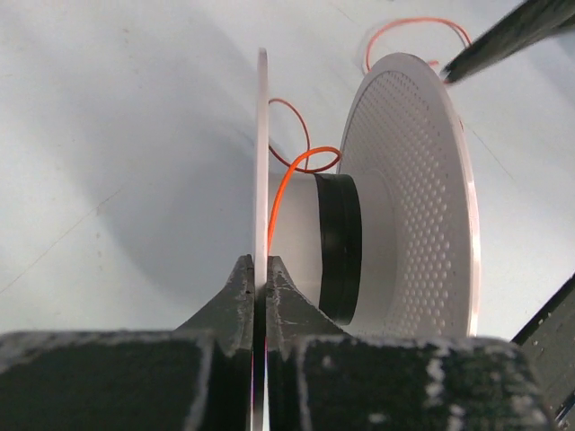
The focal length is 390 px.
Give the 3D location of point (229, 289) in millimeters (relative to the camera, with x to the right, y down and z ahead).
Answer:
(-16, 20, 106)

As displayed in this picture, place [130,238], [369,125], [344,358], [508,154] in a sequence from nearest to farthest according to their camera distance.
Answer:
1. [344,358]
2. [369,125]
3. [130,238]
4. [508,154]

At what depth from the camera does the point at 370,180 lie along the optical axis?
0.19m

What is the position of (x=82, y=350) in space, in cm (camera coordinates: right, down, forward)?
(-1.8, 1.2, 3.2)

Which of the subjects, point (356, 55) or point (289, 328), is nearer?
point (289, 328)

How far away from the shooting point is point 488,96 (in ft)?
1.24

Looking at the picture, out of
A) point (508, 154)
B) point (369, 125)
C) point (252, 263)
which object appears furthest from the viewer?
point (508, 154)

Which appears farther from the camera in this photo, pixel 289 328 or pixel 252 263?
pixel 252 263

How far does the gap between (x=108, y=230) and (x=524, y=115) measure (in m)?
0.39

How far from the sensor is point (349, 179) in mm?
190

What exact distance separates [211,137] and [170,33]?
108mm

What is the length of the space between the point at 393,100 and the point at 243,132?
18.7cm

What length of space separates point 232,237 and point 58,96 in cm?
19.4

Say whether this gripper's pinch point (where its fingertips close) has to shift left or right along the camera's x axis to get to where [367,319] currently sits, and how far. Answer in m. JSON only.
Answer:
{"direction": "right", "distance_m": 0.046}

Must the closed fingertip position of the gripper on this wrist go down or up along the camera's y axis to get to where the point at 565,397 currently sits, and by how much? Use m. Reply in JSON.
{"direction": "down", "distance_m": 0.132}

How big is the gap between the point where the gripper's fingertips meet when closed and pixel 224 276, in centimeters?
17.2

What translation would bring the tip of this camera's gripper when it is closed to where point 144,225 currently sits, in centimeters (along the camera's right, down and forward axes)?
(-10.8, -1.1, 16.2)

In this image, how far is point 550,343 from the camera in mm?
338

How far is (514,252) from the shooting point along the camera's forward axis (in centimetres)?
35.2

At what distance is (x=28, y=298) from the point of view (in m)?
0.29

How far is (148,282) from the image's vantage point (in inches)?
11.93

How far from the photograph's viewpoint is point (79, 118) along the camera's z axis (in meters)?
0.32

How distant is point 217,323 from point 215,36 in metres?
0.33

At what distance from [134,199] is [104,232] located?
0.115ft

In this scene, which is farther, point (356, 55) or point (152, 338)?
point (356, 55)

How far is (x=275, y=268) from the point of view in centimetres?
12.6

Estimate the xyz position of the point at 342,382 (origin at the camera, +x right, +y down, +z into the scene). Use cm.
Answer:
(0.4, 1.4, 3.2)
